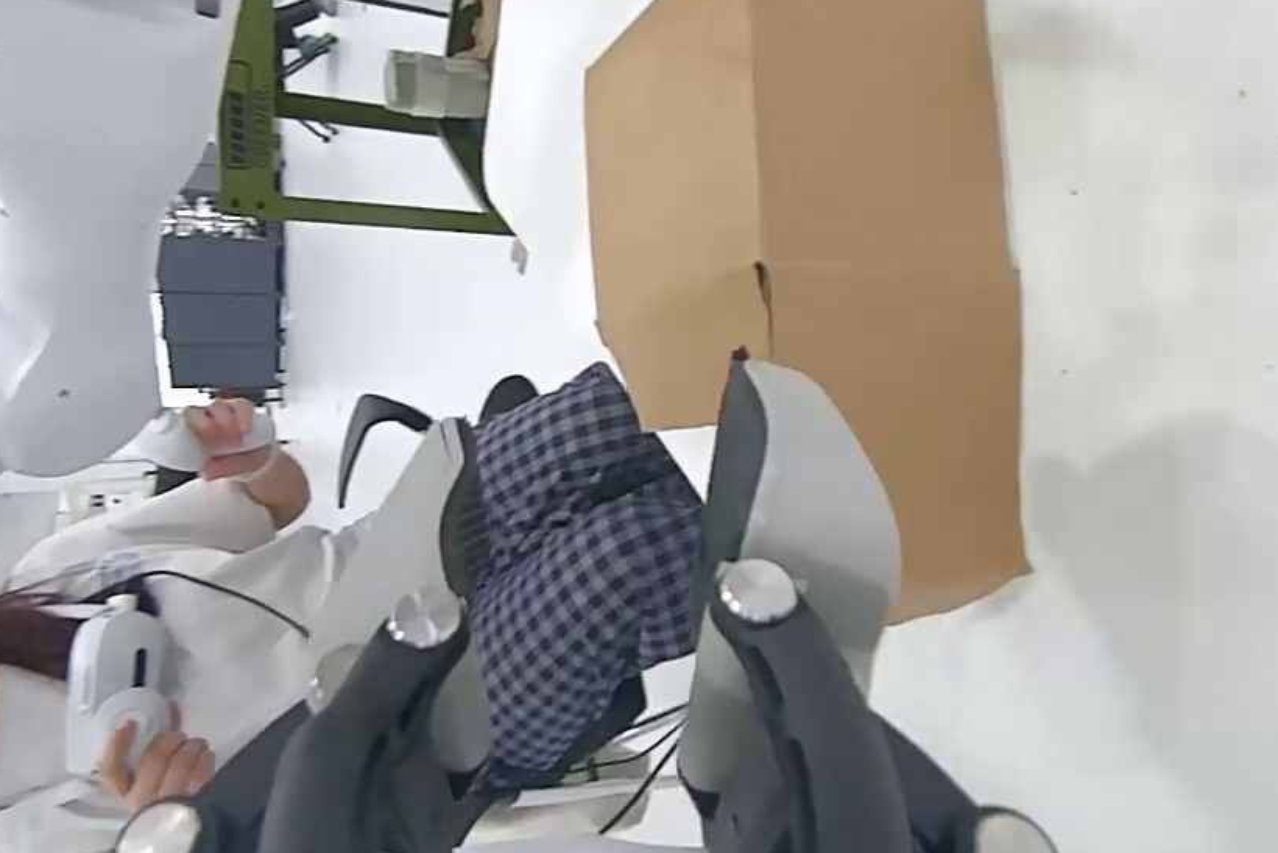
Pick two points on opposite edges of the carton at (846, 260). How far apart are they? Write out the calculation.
True size ≈ 11.7 cm
Endpoints: (594, 284), (1010, 245)
Apparent size = √((1010 - 594)² + (284 - 245)²) = 418 px
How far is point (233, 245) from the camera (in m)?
4.33
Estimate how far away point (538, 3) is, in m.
0.45
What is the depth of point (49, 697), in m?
0.68
